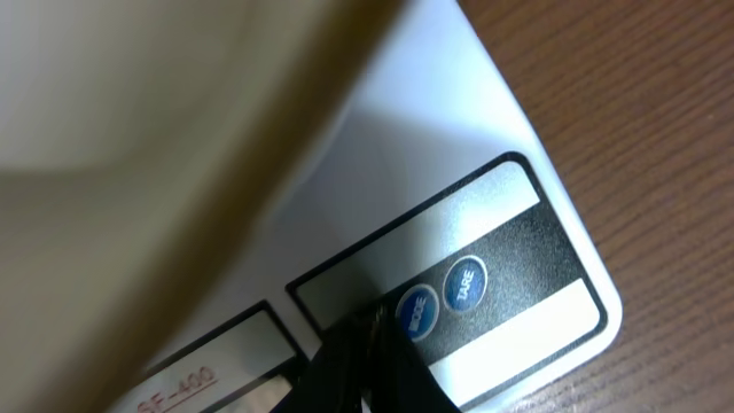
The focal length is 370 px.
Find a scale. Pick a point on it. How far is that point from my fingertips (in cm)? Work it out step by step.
Where the fingertips would meet: at (366, 338), depth ~ 9.5 cm
Scale: at (427, 225), depth ~ 9.3 cm
Forward = object depth - fingertip depth = 9.3 - 9.5 = -0.2 cm
Right of the fingertips ~ 1.5 cm
Down from the fingertips ~ -2.9 cm
Distance = sqrt(forward**2 + right**2 + down**2) = sqrt((-0.2)**2 + 1.5**2 + (-2.9)**2) = 3.3 cm
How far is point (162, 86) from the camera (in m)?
0.094
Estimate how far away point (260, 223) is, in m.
0.092
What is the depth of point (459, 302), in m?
0.096
